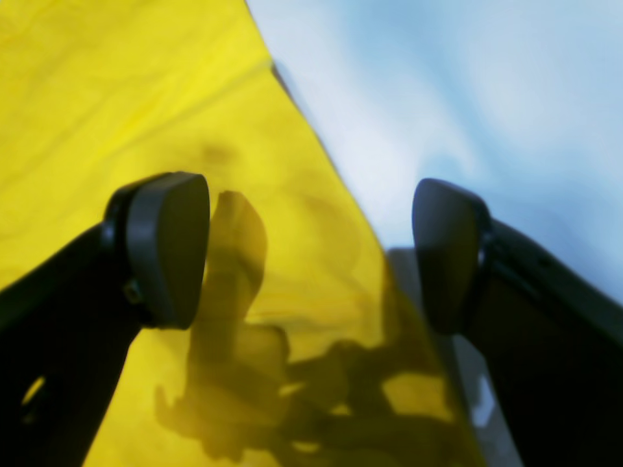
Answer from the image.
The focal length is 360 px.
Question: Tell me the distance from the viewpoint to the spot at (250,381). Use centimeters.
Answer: 13.8

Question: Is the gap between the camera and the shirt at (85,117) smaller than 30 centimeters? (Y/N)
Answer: Y

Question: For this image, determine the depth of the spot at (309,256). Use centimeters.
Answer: 13.6

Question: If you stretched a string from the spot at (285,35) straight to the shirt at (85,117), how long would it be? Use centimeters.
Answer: 10.0

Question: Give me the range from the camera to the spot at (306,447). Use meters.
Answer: 0.134

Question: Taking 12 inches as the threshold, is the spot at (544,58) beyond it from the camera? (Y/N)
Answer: N

